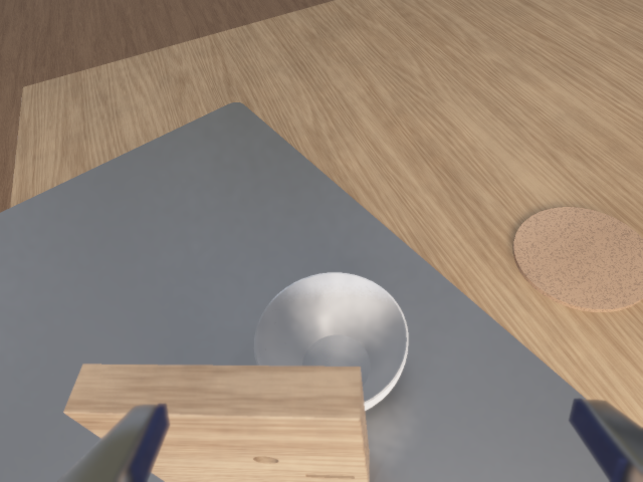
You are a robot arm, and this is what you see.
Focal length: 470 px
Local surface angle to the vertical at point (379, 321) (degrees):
33
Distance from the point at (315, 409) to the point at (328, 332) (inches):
6.0
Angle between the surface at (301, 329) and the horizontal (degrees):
46
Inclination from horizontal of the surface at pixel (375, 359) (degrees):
39
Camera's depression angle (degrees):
50
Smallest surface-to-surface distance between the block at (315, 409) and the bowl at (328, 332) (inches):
0.3
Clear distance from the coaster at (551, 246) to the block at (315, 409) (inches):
6.7
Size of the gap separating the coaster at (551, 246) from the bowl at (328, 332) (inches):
4.6
